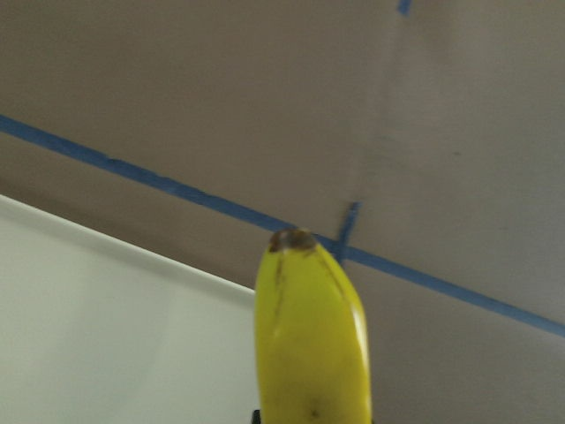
Q1. Give an estimate of the distance between the spot at pixel (24,389) and the spot at pixel (116,234). Report lengths in inches. No need to be exact.
A1. 4 inches

Q2. The spot at pixel (268,177) and the spot at pixel (342,393): which one is nearer to the camera?
A2. the spot at pixel (342,393)

Q3. Camera-to-spot at pixel (24,389) range? Report lengths in inches. No need to be exact.
A3. 9 inches

Q4. What is the distance between the camera and the spot at pixel (170,375)? Report lengths in inches. No need to be exact.
A4. 10 inches

